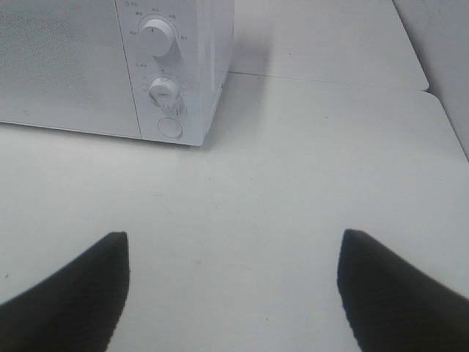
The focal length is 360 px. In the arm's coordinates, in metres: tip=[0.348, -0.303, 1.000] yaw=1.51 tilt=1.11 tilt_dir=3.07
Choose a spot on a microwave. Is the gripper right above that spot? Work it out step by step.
Microwave: at (133, 69)
Where the gripper would land: below the picture
Offset right in the picture ≈ -0.117 m
Offset up in the picture ≈ 0.345 m
Picture right, in the arm's axes = (cos(yaw), sin(yaw)) = (cos(1.51), sin(1.51)) = (0.061, 0.998)
Picture up, in the arm's axes = (-sin(yaw), cos(yaw)) = (-0.998, 0.061)
Move = offset right * picture right + offset up * picture up = -0.117 * (0.061, 0.998) + 0.345 * (-0.998, 0.061) = (-0.351, -0.096) m
Target = tip + move = (0.348, -0.303) + (-0.351, -0.096) = (-0.003, -0.399) m
Length of the move = sqrt((-0.351)^2 + (-0.096)^2) = 0.364 m
Lined up (within 0.02 m)? 0.364 >= 0.02, so no
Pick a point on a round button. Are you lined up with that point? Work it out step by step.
Round button: at (170, 127)
Where the gripper would land: below the picture
Offset right in the picture ≈ -0.075 m
Offset up in the picture ≈ 0.331 m
Picture right, in the arm's axes = (cos(yaw), sin(yaw)) = (cos(1.51), sin(1.51)) = (0.061, 0.998)
Picture up, in the arm's axes = (-sin(yaw), cos(yaw)) = (-0.998, 0.061)
Move = offset right * picture right + offset up * picture up = -0.075 * (0.061, 0.998) + 0.331 * (-0.998, 0.061) = (-0.335, -0.055) m
Target = tip + move = (0.348, -0.303) + (-0.335, -0.055) = (0.013, -0.358) m
Length of the move = sqrt((-0.335)^2 + (-0.055)^2) = 0.339 m
Lined up (within 0.02 m)? 0.339 >= 0.02, so no
